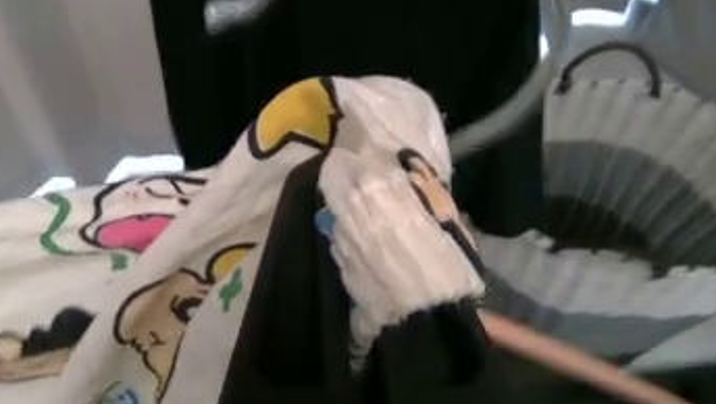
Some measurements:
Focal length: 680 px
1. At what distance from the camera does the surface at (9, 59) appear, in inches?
Looks like 42 inches.
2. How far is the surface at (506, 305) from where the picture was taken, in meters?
Approximately 1.01 meters.
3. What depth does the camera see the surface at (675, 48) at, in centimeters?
The surface at (675, 48) sits about 170 centimeters away.
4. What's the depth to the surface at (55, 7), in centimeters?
105 centimeters from the camera.
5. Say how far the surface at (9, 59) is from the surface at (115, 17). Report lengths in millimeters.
I'd say 193 millimeters.
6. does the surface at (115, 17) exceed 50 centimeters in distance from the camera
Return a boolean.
true
